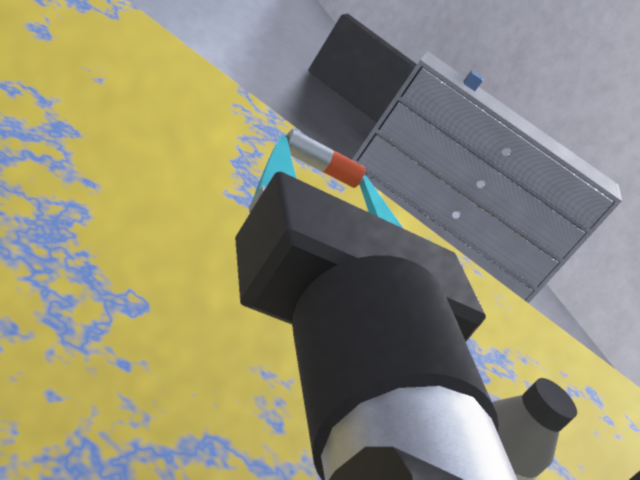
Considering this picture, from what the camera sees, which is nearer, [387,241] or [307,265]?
[307,265]

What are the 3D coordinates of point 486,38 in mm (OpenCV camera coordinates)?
(820, -992, 3887)

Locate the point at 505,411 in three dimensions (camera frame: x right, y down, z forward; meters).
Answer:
(0.111, 0.103, 0.472)

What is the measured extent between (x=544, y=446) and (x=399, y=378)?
239mm

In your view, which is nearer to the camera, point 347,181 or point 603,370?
point 347,181

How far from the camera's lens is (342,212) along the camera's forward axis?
14.12 inches

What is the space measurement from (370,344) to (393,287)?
0.109 feet

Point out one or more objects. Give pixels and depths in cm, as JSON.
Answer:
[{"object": "battery", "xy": [325, 159], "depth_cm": 45.7}]

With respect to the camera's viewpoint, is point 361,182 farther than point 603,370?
No

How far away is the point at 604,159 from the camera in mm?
3291

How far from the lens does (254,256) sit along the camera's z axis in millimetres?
338

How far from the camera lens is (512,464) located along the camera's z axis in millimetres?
464

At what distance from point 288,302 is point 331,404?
2.81 inches

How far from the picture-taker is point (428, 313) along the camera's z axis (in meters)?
0.294

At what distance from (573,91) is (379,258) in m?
3.383

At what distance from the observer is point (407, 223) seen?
0.828 meters

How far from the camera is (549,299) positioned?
330.4cm

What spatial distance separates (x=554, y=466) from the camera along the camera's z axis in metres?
0.622
